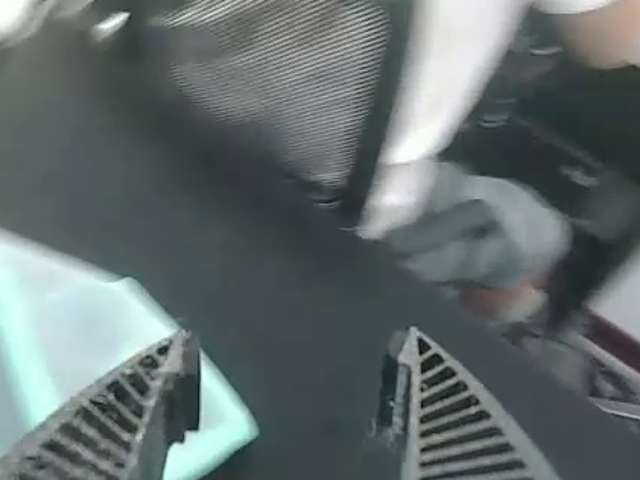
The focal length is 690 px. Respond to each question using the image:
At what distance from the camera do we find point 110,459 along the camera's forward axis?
93mm

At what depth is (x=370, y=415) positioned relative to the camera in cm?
41.2

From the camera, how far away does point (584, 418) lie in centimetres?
47.7

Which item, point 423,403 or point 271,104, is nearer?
point 423,403

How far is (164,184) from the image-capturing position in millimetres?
491

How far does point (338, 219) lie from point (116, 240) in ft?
0.580

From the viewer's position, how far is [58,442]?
0.093m

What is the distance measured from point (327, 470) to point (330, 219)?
20.9cm

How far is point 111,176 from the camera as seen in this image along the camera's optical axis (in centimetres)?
47.7

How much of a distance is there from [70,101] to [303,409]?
0.991 feet

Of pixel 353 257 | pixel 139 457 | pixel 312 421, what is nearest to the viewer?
pixel 139 457

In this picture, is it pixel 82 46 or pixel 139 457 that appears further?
pixel 82 46

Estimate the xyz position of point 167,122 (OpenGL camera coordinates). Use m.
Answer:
(-0.122, 0.095, -0.546)

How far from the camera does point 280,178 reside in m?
0.546

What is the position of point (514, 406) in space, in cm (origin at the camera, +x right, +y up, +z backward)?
(12.5, -10.8, -46.3)

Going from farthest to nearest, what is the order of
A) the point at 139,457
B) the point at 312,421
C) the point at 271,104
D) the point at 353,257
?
the point at 271,104, the point at 353,257, the point at 312,421, the point at 139,457

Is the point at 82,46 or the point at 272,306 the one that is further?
the point at 82,46

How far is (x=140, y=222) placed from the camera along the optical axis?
45.5cm

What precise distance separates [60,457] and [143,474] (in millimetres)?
13

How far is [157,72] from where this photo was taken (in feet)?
1.941

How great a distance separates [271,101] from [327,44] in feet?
0.292

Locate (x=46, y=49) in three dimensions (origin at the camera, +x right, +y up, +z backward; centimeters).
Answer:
(-22.8, 15.9, -55.8)

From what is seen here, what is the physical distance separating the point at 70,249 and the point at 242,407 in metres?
0.145
